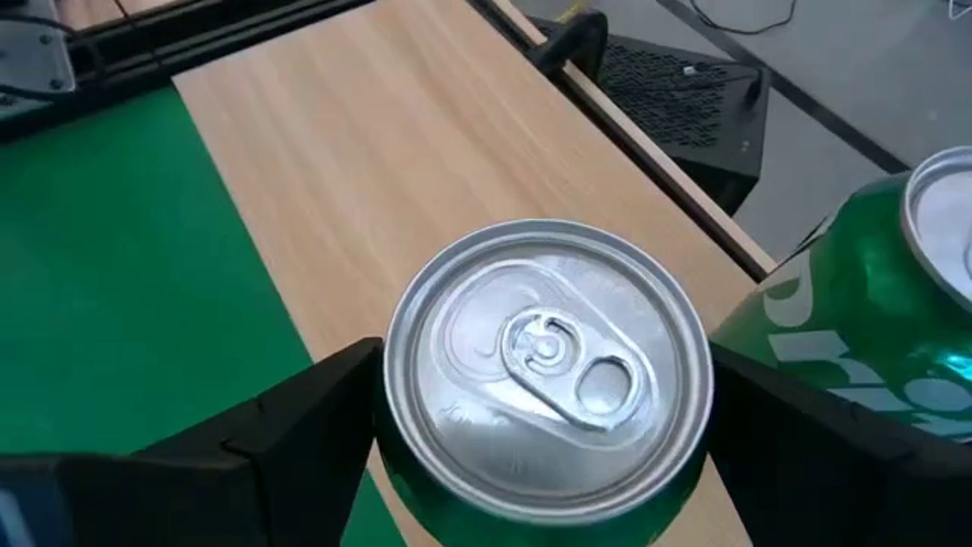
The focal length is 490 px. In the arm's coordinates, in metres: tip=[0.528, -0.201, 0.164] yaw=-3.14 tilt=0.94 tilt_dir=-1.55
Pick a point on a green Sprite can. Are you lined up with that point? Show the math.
Green Sprite can: at (549, 365)
Where the gripper would land, going straight down: (539, 356)
Error right in the image ≈ 0.000 m
Error up in the image ≈ -0.011 m
Image right, in the arm's axes = (cos(yaw), sin(yaw)) = (cos(-3.14), sin(-3.14)) = (-1.000, -0.002)
Image up, in the arm's axes = (-sin(yaw), cos(yaw)) = (0.002, -1.000)
Move = error right × image right + error up × image up = 0.000 × (-1.000, -0.002) + (-0.011) × (0.002, -1.000) = (0.000, 0.011) m
Goal = tip + move = (0.528, -0.201) + (0.000, 0.011) = (0.528, -0.190) m
Length of the move = √(0.000² + 0.011²) = 0.011 m
Lined up (within 0.02 m)? 0.011 < 0.02, so yes
